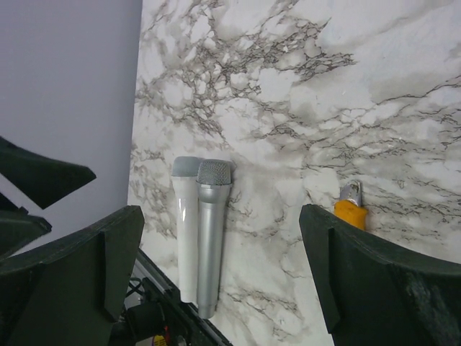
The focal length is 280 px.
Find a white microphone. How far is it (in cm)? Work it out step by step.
Pixel: (184, 171)
Edge pixels: (181, 300), (186, 156)
Apparent size = √((186 - 181)² + (300 - 156)²) = 144 px
Actual size ≈ 23.2 cm
Depth = focal length · actual size / apparent size = 280 · 23.2 / 144 = 45.1 cm
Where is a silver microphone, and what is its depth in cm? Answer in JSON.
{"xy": [213, 178], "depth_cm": 36.8}
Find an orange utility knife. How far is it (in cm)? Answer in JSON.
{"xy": [349, 210], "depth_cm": 25.0}
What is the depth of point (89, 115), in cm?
66.2
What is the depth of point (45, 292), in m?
0.072
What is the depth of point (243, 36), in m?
0.381
